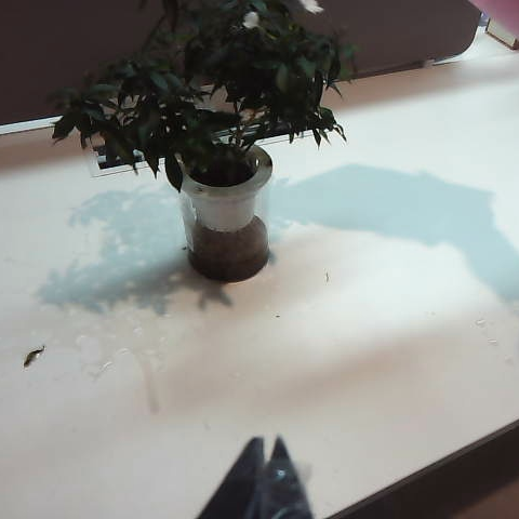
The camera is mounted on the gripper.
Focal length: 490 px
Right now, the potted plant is 39.3 cm from the gripper tips.
